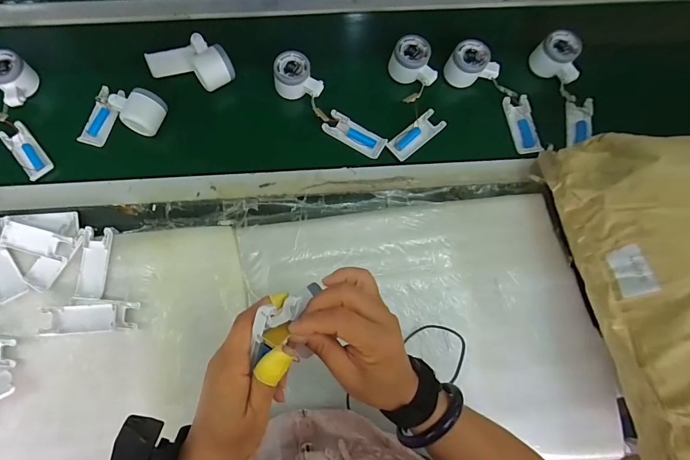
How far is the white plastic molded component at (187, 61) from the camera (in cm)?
61.6
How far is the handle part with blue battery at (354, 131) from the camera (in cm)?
61.0
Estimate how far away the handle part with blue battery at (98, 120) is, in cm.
61.2
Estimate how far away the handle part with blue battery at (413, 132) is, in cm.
61.3
